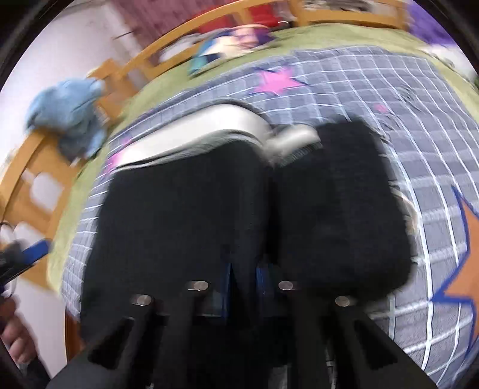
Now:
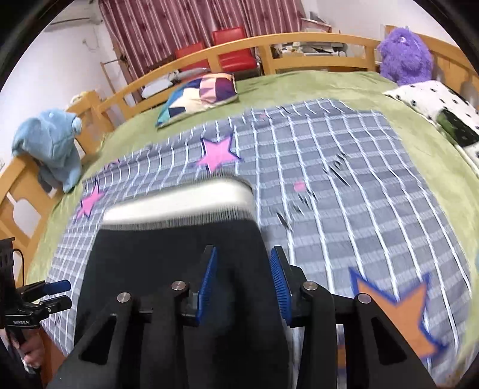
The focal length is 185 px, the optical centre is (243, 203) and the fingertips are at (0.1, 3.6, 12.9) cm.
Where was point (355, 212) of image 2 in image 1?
[436, 136]
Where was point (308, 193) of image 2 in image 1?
[392, 115]
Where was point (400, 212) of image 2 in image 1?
[469, 145]
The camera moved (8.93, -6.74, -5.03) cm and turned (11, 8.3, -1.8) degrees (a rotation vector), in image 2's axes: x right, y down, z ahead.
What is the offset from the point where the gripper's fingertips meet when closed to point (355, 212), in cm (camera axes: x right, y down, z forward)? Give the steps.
Match in image 1: (436, 136)
Lens distortion: too large to triangulate
Depth ≈ 23.5 cm
Right of the camera ≈ 16.4 cm
Down from the camera ≈ 1.2 cm
Offset = (right, down, depth) - fingertips = (16.4, 1.2, 23.5) - (0.1, 3.6, 12.9) = (16.3, -2.4, 10.6) cm
Between the fingers? no
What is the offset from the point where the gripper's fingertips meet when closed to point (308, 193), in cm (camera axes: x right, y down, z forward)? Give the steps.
Match in image 1: (392, 115)
Lens distortion: too large to triangulate
Depth ≈ 28.0 cm
Right of the camera ≈ 10.3 cm
Down from the camera ≈ -1.7 cm
Offset = (right, down, depth) - fingertips = (10.3, -1.7, 28.0) - (0.1, 3.6, 12.9) = (10.2, -5.3, 15.1) cm
Between the fingers? no
